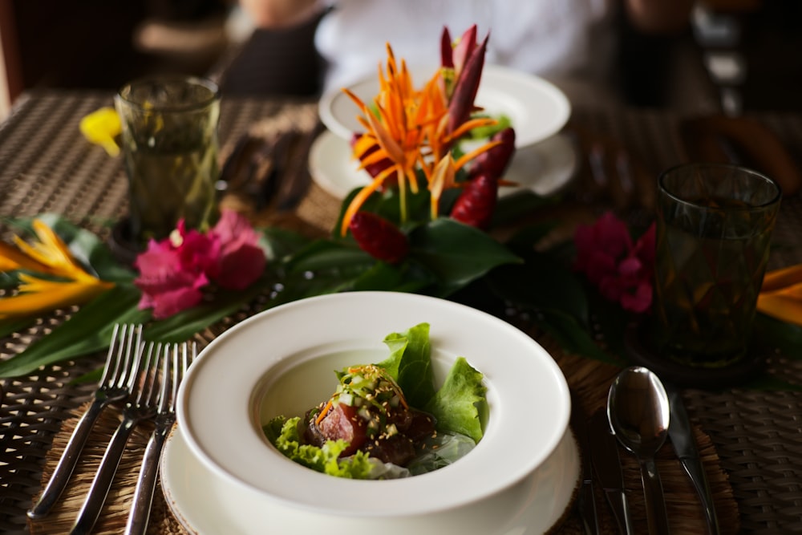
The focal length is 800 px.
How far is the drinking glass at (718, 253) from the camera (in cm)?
81.2
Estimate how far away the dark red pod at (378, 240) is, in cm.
87.1
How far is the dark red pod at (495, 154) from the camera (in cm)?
91.1
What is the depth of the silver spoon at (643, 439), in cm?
71.6
